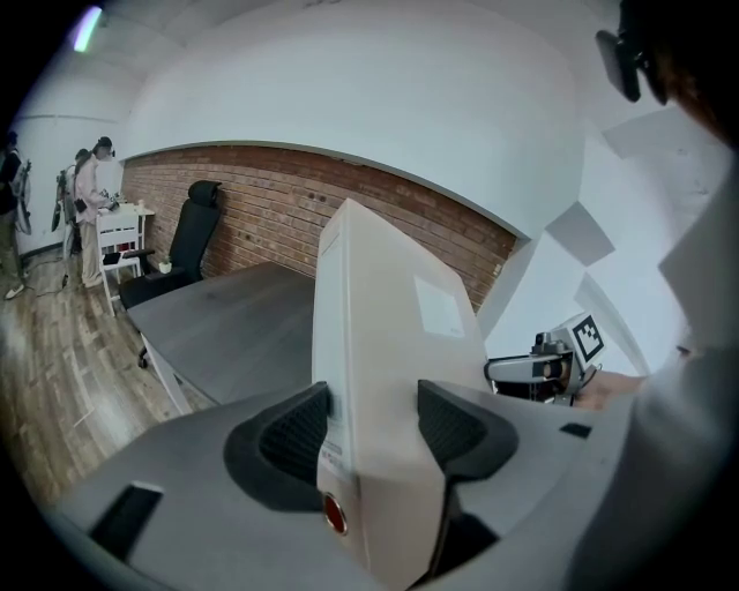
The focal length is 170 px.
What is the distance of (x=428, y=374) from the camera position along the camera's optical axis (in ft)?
0.368

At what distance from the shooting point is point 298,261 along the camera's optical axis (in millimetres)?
985

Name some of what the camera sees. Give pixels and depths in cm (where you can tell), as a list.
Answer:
- black office chair (191, 237)
- brick wall (289, 208): 89.1 cm
- grey table (230, 323): 44.6 cm
- folder (387, 336): 10.5 cm

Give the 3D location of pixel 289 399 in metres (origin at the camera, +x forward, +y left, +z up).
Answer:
(0.064, 0.035, -0.044)

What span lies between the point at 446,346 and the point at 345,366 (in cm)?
8.8

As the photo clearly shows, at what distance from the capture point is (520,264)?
70.3cm

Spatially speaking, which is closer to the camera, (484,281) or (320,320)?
(320,320)

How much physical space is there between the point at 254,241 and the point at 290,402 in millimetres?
1238

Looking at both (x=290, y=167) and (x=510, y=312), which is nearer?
(x=510, y=312)

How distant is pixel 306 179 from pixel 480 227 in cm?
97.8

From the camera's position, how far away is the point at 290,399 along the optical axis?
0.210ft

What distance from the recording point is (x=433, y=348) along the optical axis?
0.124 meters

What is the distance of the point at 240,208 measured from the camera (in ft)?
3.019

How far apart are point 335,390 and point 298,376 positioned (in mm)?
382

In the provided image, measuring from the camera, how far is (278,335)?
49.7cm

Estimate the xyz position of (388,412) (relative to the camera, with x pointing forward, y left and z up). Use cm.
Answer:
(8.5, -0.9, -6.4)

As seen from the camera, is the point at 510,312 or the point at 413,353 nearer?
the point at 413,353

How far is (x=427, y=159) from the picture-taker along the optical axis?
622mm
